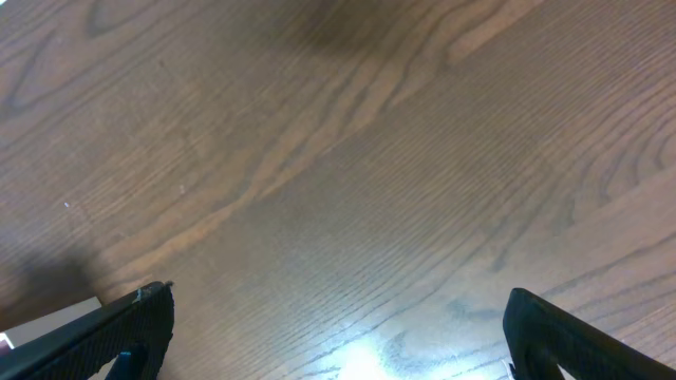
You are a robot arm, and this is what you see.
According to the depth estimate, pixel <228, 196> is 14 inches from the camera.
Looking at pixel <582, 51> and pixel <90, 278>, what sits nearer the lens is pixel <582, 51>.
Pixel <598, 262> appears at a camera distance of 12 inches.
